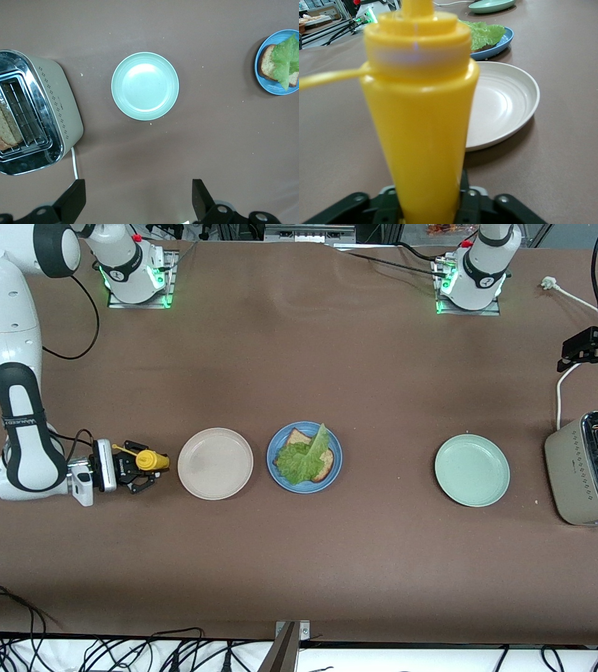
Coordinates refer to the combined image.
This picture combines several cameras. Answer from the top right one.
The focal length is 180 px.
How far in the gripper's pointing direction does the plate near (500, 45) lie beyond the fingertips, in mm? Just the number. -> 210
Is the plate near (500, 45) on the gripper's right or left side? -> right
